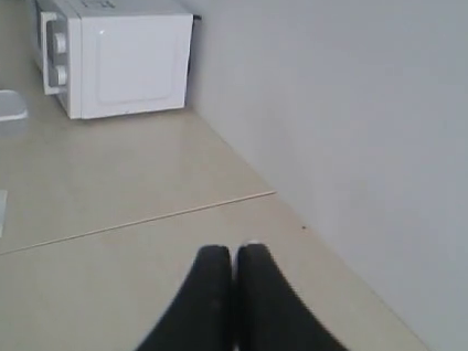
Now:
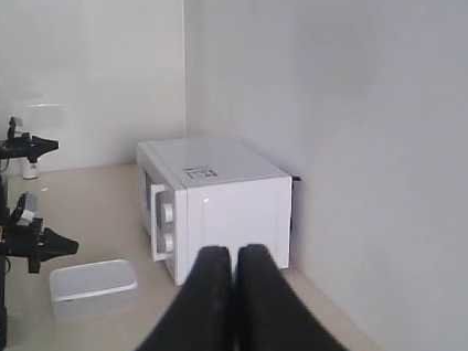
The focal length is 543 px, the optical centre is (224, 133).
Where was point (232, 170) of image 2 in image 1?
[131, 4]
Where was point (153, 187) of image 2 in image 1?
[44, 15]
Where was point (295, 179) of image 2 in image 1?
[196, 18]
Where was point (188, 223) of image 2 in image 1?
[82, 56]
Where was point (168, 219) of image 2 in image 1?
[60, 50]
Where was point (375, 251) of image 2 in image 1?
[268, 88]
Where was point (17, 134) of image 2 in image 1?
out of view
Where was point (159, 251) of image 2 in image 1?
[51, 84]
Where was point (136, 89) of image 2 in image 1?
out of view
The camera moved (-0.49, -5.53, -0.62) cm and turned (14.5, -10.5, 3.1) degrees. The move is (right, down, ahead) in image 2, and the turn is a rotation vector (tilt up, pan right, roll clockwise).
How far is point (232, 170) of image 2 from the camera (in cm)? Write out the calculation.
In image 1: (131, 4)
Lens distortion: small
Without the rotation = (131, 4) rotated by (-14.5, 10.5, -3.1) degrees = (230, 147)
Disparity in y = 147 - 170 = -23 px
Pixels from centre = 147 - 133 = 14 px
Depth = (focal length * move down - pixels from centre * move ahead) / disparity = (543 * (-5.53) - 14 * (-0.62)) / (-23) = (-3002.79 - (-8.68)) / (-23) = -2994.11 / (-23) = 130.2 cm
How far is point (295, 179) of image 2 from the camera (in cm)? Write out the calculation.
In image 1: (196, 18)
Lens distortion: small
Without the rotation = (196, 18) rotated by (-14.5, 10.5, -3.1) degrees = (294, 156)
Disparity in y = 156 - 179 = -23 px
Pixels from centre = 156 - 133 = 23 px
Depth = (focal length * move down - pixels from centre * move ahead) / disparity = (543 * (-5.53) - 23 * (-0.62)) / (-23) = (-3002.79 - (-14.26)) / (-23) = -2988.53 / (-23) = 129.9 cm
